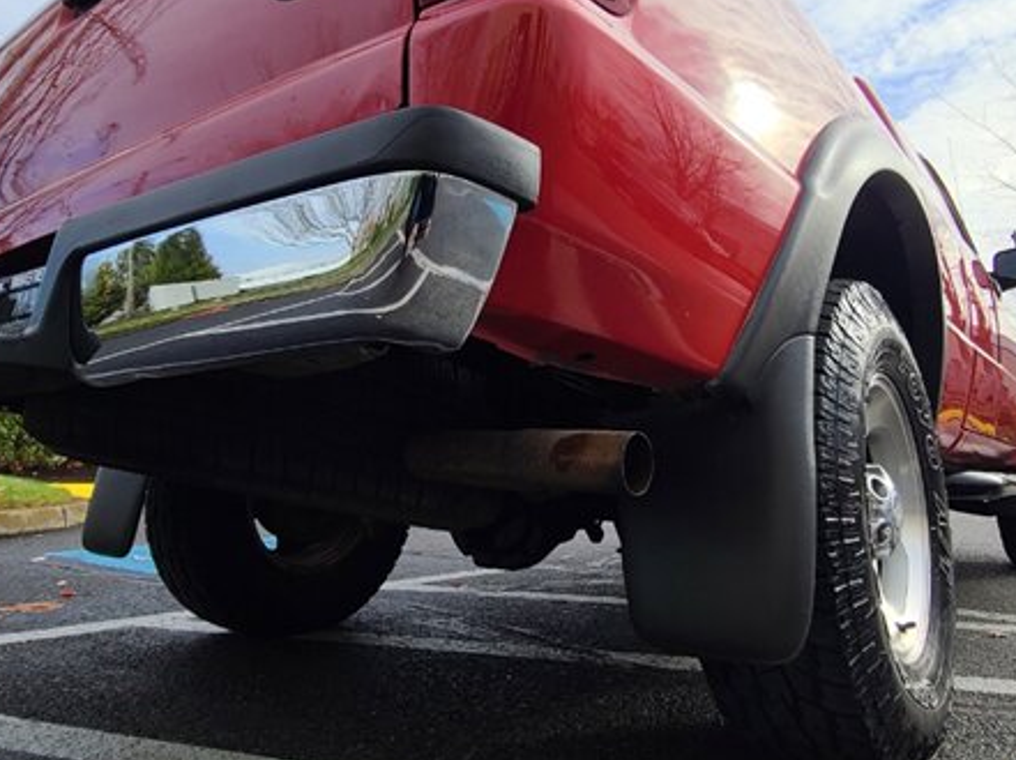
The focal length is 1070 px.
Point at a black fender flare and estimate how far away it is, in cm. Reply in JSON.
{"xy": [763, 427], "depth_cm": 127.0}
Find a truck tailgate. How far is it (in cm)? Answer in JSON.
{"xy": [194, 33], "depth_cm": 137.1}
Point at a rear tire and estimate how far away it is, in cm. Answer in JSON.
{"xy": [865, 572], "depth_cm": 137.3}
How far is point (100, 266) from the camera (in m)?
1.18
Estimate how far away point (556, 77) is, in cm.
104.8
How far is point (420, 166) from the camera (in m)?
0.95
